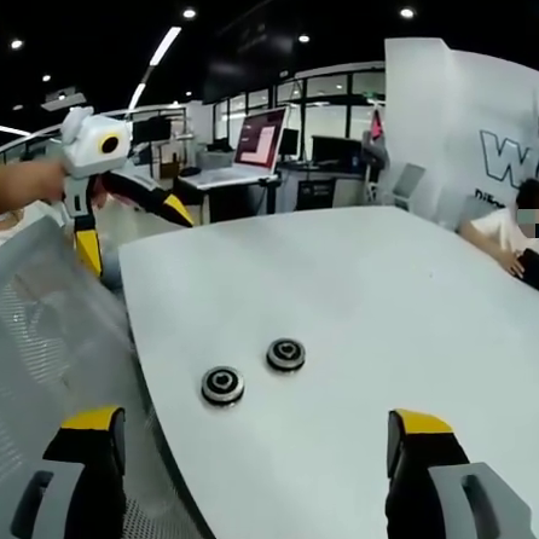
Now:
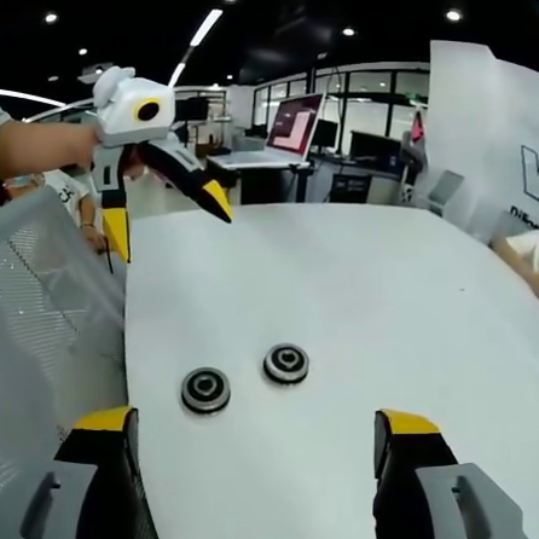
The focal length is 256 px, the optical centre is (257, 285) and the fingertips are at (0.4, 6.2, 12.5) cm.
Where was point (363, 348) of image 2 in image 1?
[349, 337]
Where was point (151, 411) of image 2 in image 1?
[175, 409]
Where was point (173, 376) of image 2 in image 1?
[191, 375]
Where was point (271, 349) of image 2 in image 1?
[271, 344]
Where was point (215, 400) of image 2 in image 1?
[232, 392]
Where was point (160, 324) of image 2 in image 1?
[166, 333]
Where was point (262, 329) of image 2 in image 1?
[258, 326]
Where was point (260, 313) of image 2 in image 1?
[254, 315]
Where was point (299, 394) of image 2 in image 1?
[301, 380]
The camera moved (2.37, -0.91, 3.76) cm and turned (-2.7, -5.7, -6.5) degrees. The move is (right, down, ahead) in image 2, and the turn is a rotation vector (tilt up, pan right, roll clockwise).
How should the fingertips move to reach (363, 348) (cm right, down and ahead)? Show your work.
Same point in image 1: (349, 337)
Lens distortion: too large to triangulate
Depth by eye: about 27.4 cm
Right of the camera: about 12.3 cm
Down from the camera: about 7.3 cm
Offset = (right, down, depth) - fingertips = (12.3, 7.3, 27.4) - (0.4, 6.2, 12.5) = (11.9, 1.1, 14.9) cm
Between the fingers? no
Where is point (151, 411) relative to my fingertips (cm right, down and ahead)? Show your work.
Same point in image 1: (175, 409)
Lens distortion: too large to triangulate
Depth by eye: about 19.2 cm
Right of the camera: about -9.3 cm
Down from the camera: about 11.1 cm
Offset = (right, down, depth) - fingertips = (-9.3, 11.1, 19.2) - (0.4, 6.2, 12.5) = (-9.7, 4.9, 6.7) cm
Between the fingers? no
